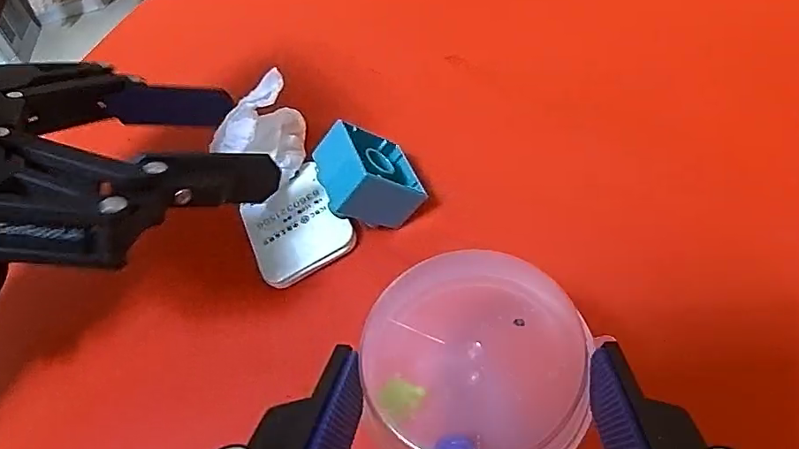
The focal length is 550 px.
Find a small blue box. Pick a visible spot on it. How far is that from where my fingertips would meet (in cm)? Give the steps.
Where the fingertips would meet: pixel (478, 373), depth ≈ 12.9 cm
Small blue box: pixel (367, 175), depth ≈ 17.7 cm
Ahead = object depth - fingertip depth = 17.7 - 12.9 = 4.8 cm
Right of the fingertips ≈ -3.6 cm
Down from the fingertips ≈ -5.2 cm
Total distance = √(ahead² + right² + down²) = √(4.8² + (-3.6)² + (-5.2)²) = 7.9 cm
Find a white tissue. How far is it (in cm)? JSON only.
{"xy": [249, 131], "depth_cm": 18.7}
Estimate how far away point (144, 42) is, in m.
0.326
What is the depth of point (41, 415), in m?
0.175
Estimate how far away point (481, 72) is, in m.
0.246
